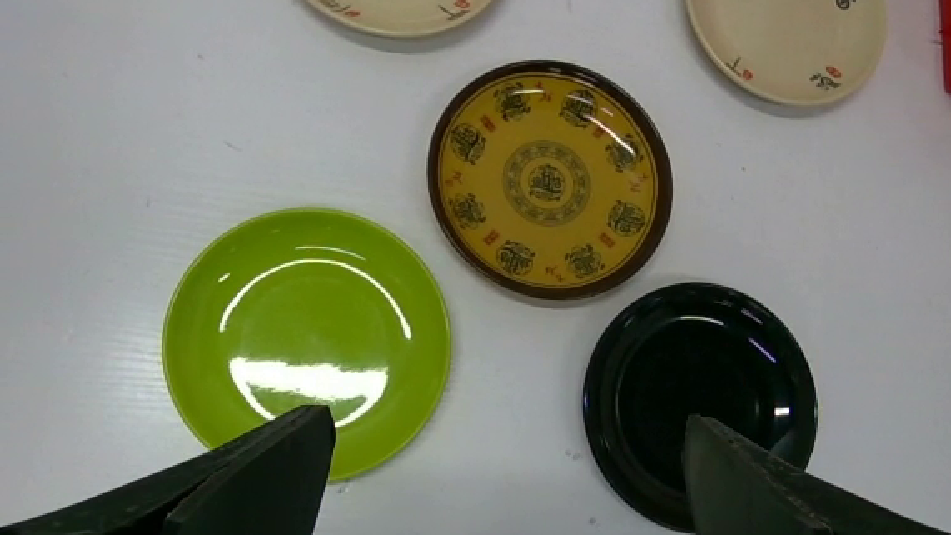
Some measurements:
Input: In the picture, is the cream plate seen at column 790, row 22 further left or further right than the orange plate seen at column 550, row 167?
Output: right
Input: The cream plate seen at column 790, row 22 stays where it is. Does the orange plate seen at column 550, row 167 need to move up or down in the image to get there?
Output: up
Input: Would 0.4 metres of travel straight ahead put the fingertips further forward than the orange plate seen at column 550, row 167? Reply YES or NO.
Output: YES
